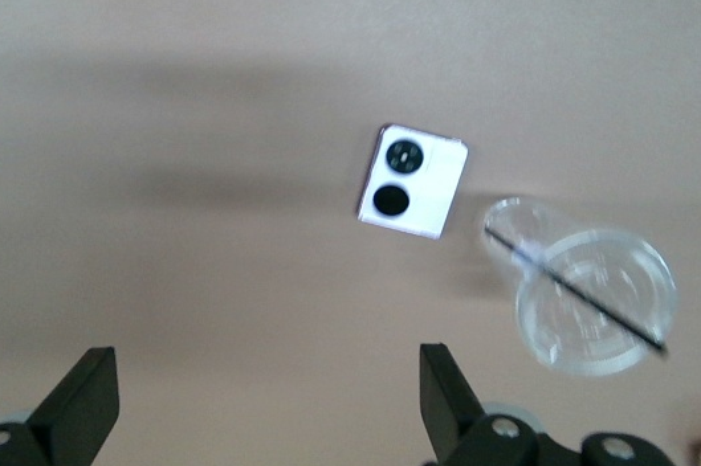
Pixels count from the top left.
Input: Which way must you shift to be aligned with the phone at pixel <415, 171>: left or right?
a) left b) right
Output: b) right
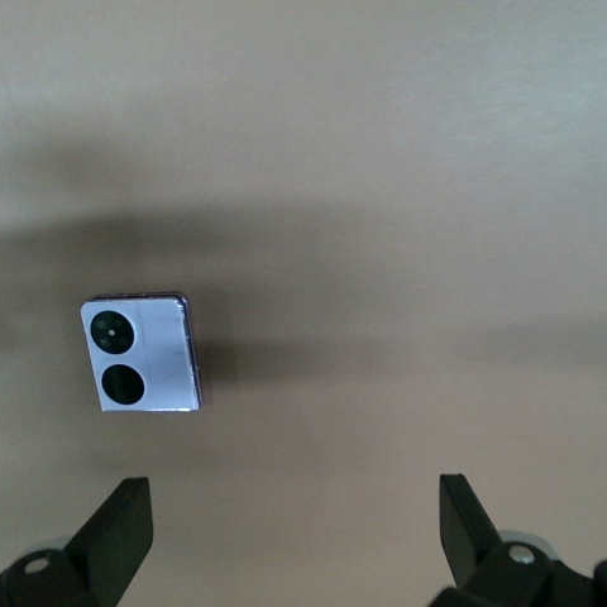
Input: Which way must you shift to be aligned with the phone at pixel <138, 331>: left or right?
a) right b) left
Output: b) left
